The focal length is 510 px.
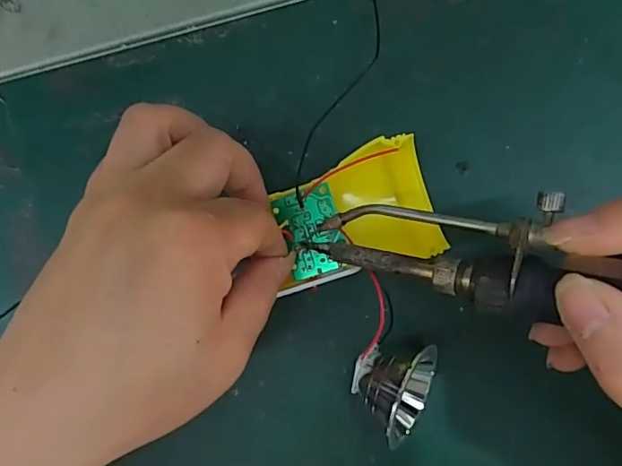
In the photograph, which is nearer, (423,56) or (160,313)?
(160,313)

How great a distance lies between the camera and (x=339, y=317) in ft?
0.772

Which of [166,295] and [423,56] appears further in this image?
[423,56]

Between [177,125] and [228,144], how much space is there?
1.9 centimetres

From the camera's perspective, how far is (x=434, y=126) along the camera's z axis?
0.758 feet

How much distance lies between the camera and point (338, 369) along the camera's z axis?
23.5cm

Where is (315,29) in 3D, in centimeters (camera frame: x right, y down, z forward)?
(0.2, -9.4, 23.4)

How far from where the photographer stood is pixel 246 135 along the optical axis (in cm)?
23.6

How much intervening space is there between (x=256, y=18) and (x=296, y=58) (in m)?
0.026

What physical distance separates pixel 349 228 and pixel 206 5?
12.2cm

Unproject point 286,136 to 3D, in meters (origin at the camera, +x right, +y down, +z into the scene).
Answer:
(-0.011, -0.045, 0.236)

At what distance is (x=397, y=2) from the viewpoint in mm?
231

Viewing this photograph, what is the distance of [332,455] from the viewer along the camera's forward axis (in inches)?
9.20

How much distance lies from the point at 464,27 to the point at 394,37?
3.2 centimetres

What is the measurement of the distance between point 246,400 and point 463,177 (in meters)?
0.142

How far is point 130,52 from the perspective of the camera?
9.53 inches

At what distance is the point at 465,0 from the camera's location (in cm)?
22.9

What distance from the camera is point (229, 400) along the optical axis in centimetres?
23.5

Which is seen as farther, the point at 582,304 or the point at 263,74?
the point at 263,74

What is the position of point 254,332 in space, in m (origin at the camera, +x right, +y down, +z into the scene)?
(-0.019, 0.033, 0.168)

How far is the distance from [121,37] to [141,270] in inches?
6.10
